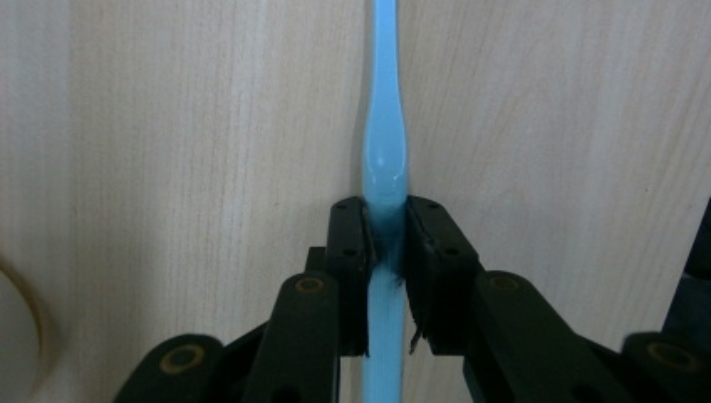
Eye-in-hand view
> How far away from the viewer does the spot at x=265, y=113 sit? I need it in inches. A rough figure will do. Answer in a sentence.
I'd estimate 4 inches.
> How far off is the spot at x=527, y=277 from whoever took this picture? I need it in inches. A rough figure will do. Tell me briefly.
5 inches.
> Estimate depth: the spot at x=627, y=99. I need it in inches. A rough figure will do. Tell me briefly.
Somewhere near 4 inches.
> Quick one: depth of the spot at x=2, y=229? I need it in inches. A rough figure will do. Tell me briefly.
About 4 inches from the camera.
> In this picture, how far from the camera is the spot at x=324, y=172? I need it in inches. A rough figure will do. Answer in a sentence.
The camera is 4 inches from the spot at x=324, y=172.
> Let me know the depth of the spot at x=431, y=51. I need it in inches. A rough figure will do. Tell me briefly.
4 inches or so.
